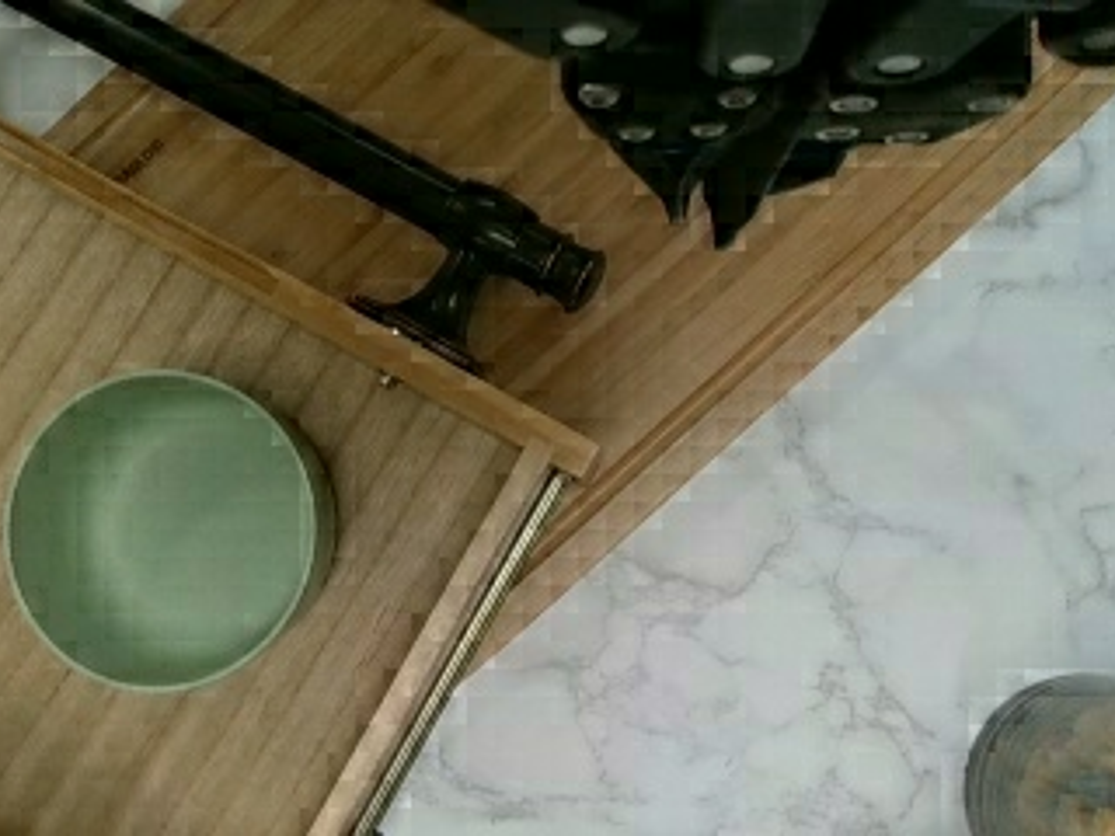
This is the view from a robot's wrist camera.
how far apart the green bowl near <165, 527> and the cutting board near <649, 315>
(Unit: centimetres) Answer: They're about 21.3 centimetres apart.
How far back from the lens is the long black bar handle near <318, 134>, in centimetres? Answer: About 38.1 centimetres.
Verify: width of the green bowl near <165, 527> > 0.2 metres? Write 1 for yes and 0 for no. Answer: 0
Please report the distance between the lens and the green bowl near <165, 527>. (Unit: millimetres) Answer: I'd estimate 430 millimetres.
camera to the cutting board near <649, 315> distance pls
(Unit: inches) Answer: 17.3 inches.
